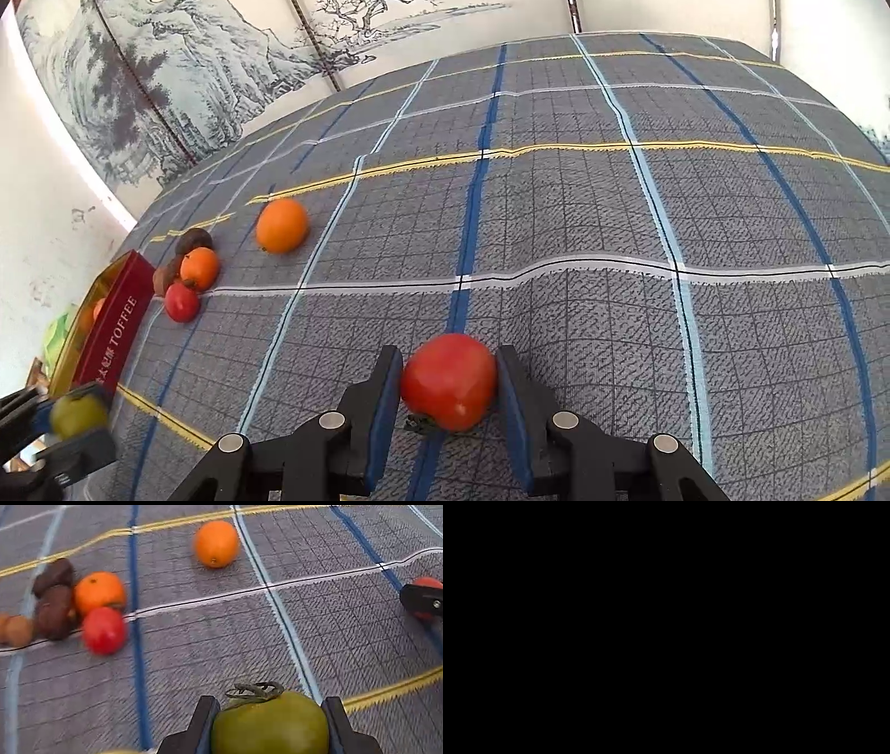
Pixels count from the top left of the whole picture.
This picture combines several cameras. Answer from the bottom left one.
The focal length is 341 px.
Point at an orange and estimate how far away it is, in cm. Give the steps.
Location: (217, 544)
Edges: (192, 548), (239, 541)
Size in pixels = √((239 - 192)² + (548 - 541)²) = 48 px
Actual size ≈ 3.7 cm
Distance = focal length × actual size / size in pixels = 341 × 3.7 / 48 = 26.3 cm
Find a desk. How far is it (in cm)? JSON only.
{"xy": [329, 532], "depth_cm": 31.3}
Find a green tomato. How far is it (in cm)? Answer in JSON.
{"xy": [271, 747], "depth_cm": 9.2}
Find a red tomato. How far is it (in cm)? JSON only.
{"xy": [103, 631], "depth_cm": 19.9}
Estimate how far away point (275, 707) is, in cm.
9.7
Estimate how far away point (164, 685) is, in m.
0.201
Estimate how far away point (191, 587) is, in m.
0.258
